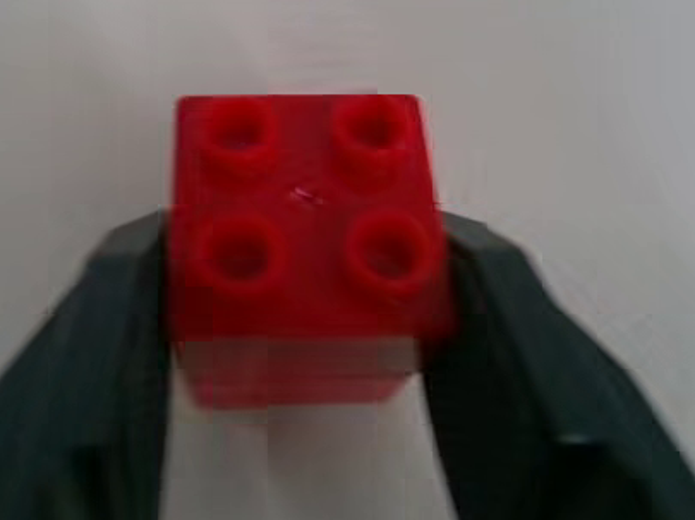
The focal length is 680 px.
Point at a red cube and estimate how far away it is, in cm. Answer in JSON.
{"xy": [302, 247], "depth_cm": 7.6}
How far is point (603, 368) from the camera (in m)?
0.06
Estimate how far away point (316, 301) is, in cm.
7.4
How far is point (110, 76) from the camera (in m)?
0.14
